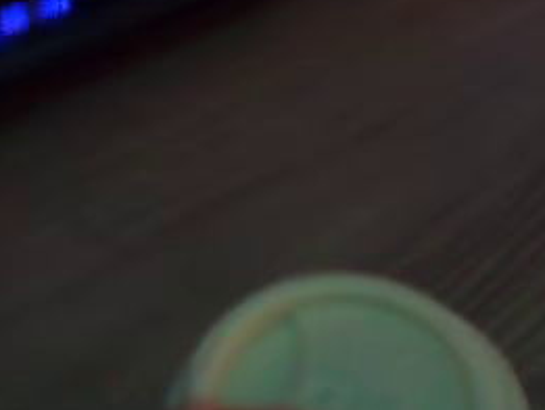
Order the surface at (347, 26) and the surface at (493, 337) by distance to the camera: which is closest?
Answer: The surface at (493, 337)
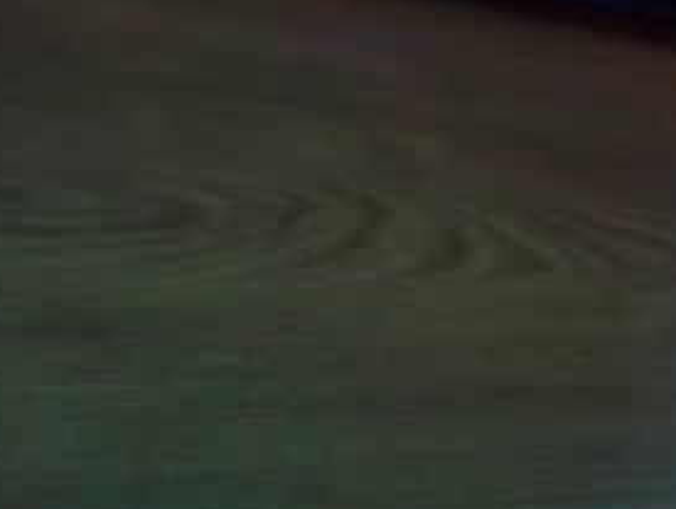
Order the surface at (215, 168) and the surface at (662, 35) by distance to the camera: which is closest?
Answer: The surface at (215, 168)
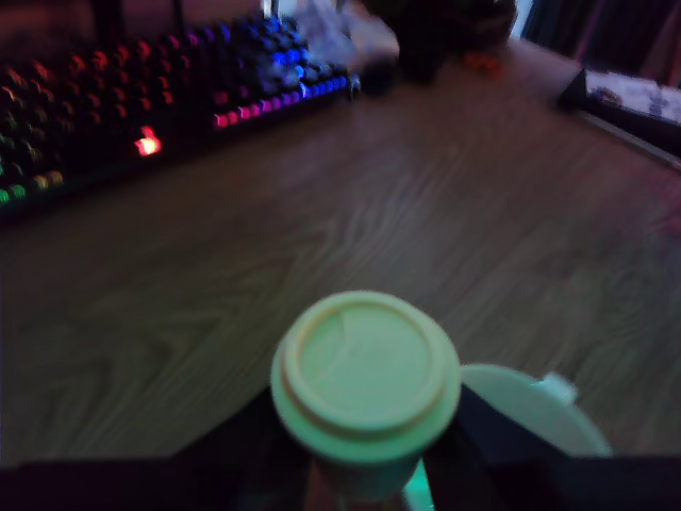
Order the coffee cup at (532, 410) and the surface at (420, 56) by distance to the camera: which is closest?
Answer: The coffee cup at (532, 410)
